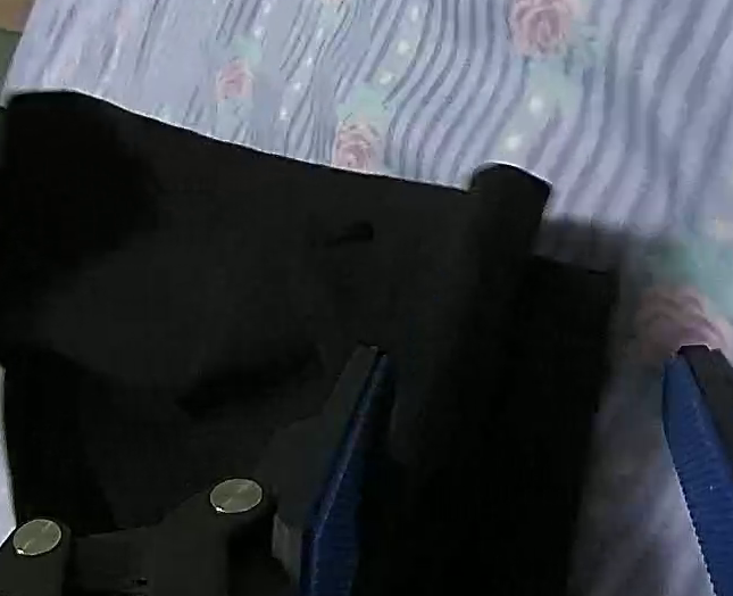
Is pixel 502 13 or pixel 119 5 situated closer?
pixel 502 13

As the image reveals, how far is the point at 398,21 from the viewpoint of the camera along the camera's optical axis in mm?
172

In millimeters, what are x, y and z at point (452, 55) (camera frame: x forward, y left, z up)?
(152, -19, 55)

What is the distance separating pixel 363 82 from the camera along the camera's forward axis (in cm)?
17.9

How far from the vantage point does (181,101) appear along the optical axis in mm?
294

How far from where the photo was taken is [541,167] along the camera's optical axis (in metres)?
0.126

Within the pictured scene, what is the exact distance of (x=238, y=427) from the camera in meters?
0.174

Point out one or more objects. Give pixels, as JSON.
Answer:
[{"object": "black pants", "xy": [244, 259]}]

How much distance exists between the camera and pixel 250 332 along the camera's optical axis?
6.83 inches

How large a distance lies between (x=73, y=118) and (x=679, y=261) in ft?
0.637

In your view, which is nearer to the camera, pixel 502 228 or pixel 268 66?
pixel 502 228

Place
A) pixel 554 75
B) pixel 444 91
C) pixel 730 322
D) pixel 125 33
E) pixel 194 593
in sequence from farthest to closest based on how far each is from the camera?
pixel 125 33, pixel 444 91, pixel 554 75, pixel 730 322, pixel 194 593

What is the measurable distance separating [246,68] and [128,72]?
6.96 inches

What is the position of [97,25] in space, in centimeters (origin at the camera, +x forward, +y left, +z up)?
(50.6, 22.6, 20.3)

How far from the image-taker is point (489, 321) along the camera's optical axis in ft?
0.367

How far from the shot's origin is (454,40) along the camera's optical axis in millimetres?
152

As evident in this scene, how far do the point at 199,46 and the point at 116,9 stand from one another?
8.83 inches

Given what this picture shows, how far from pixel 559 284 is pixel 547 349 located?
11 mm
